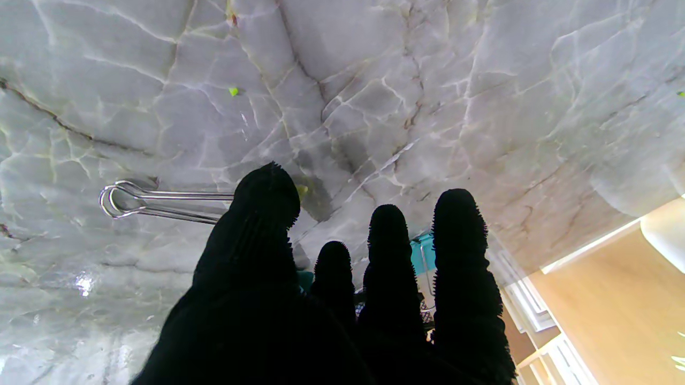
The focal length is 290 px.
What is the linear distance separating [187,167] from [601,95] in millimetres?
217

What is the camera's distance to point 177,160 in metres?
0.118

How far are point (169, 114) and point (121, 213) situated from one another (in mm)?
60

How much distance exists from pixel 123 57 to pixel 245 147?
0.049m

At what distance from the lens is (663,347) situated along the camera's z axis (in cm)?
32.4

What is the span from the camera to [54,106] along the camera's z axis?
0.090m

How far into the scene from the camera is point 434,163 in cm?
16.6

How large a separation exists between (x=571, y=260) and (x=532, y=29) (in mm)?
433

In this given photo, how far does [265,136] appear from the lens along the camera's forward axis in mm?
120

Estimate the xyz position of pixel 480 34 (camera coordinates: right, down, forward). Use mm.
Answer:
(55, -62, 111)

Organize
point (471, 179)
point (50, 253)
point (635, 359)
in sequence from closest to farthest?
1. point (50, 253)
2. point (471, 179)
3. point (635, 359)

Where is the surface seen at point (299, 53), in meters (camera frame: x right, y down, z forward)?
(-0.012, -0.048, 0.098)

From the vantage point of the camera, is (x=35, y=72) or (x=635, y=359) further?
(x=635, y=359)

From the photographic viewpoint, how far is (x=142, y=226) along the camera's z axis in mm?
141

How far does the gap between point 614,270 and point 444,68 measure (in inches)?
17.59

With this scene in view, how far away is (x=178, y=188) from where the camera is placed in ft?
0.423

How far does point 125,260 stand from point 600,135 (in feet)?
0.987

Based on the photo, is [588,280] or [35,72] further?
[588,280]

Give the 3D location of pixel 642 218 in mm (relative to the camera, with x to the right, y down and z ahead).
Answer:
(400, 29, 373)

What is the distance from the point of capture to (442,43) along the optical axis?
11.0 cm

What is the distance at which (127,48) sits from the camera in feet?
0.274

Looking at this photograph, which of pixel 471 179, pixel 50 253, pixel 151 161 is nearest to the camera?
pixel 151 161

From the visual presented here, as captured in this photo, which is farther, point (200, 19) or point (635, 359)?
point (635, 359)
